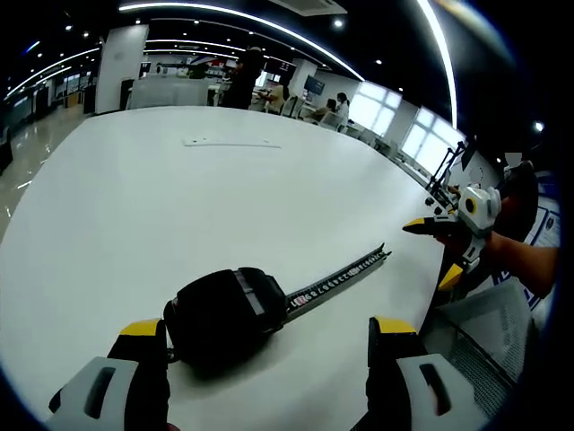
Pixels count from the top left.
Need the farther of point x=171, y=114 and point x=230, y=219 from the camera. Reply in plain English.
Answer:
Point x=171, y=114, I'd say.
How far into the scene is point x=218, y=73, counting from the camera? Reply in plain English.
Answer:
Looks like 135.1 inches.
So how far away from us is point x=282, y=176 in this picture? Reply in plain English.
Answer:
15.2 inches or so.
When you look at this photo, can you tell me which of the two, point x=255, y=384 or point x=346, y=73, is positioned farther away from the camera that took it? Reply in plain English.
Answer:
I'd go with point x=346, y=73.
Point x=171, y=114 to point x=282, y=176, how far? Reply in plain English.
Answer:
Looks like 21.7 inches.
how far is it point x=255, y=384 to point x=230, y=219
Reply in plain English.
Answer:
Around 7.9 inches.
Kindly provide the distance between point x=218, y=73 and point x=281, y=103. Reply in plain English.
Answer:
approx 81.3 inches
What's the camera's distance to point x=281, y=103? Reply in plain English.
Answer:
It's 129.1 inches away.
